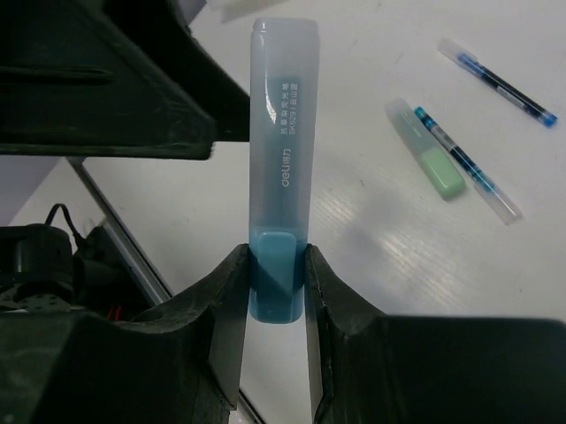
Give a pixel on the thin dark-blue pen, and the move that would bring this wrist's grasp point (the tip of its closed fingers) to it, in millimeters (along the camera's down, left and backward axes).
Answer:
(464, 161), offset (-63, -164, -165)

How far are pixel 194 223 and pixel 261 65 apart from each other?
0.35 metres

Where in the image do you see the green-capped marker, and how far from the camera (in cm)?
(426, 150), 32.6 cm

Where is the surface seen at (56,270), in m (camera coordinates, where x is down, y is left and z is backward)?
(0.062, 0.236, -0.346)

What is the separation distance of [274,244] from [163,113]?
5.8 cm

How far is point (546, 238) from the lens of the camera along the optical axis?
275 mm

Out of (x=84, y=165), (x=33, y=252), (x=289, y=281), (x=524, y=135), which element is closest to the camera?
(x=289, y=281)

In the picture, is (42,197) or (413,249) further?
(42,197)

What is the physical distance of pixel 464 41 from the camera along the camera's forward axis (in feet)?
1.18

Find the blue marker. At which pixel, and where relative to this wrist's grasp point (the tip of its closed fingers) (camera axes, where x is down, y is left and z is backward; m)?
[281,132], offset (-0.045, -0.003, 0.030)

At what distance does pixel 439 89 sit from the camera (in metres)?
0.35

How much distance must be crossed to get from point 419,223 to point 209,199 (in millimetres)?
254

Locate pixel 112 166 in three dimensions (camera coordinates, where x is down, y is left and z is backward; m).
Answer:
(-0.069, 0.284, -0.549)

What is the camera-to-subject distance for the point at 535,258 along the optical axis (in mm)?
273

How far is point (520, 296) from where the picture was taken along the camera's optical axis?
0.885 feet

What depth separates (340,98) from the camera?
403 mm

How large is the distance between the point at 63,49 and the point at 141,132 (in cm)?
3.3

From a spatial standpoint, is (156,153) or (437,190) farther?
(437,190)

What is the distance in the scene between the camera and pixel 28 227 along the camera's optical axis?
354mm

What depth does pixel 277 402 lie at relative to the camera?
1.066 ft
